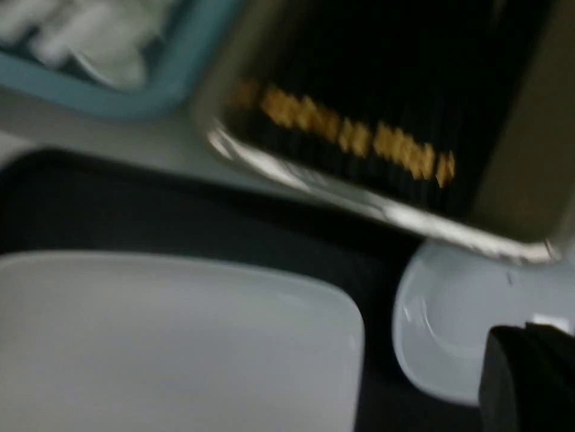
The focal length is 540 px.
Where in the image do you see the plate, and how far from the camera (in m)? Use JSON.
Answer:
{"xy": [146, 342], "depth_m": 0.326}

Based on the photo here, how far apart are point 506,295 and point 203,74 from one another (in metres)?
0.25

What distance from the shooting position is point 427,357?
36.1 cm

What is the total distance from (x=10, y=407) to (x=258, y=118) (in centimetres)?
21.6

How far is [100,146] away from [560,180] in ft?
0.92

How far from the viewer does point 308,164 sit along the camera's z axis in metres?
0.35

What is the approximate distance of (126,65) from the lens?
32.7 cm

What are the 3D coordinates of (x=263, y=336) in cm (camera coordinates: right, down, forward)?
(-1.5, 7.5, 33.7)

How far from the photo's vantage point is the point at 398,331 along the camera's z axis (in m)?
0.34

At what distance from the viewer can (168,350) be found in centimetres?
32.8

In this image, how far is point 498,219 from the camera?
1.148 feet

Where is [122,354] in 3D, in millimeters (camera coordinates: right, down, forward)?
(-96, 81, 324)

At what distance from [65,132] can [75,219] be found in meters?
0.05

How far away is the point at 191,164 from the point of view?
347 mm

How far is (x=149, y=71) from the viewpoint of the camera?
32.6 centimetres
